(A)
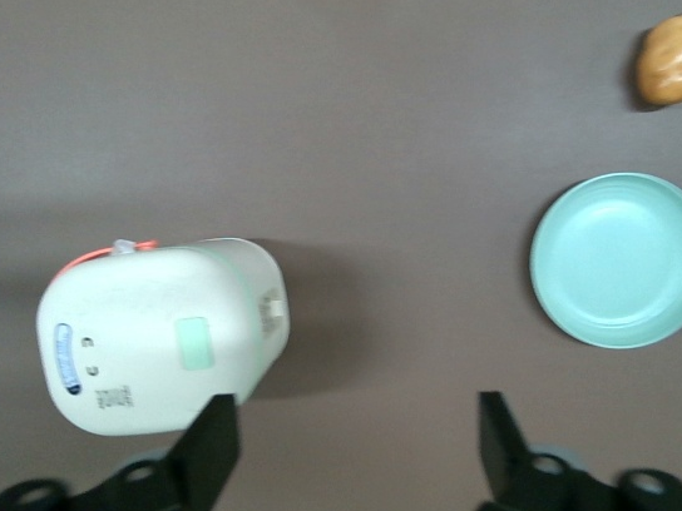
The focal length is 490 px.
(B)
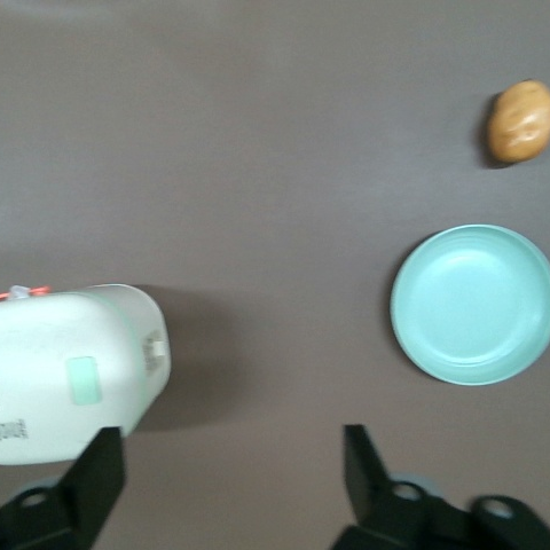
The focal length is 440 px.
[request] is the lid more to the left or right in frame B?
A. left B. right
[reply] B
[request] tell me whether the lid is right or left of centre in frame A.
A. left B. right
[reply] B
